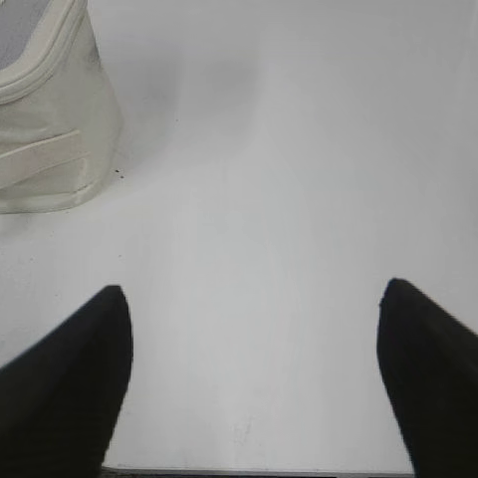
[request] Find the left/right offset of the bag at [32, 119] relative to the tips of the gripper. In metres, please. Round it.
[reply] I'd say 0.15 m left.
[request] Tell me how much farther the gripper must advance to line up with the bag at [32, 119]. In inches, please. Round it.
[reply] About 9 in along the axis.
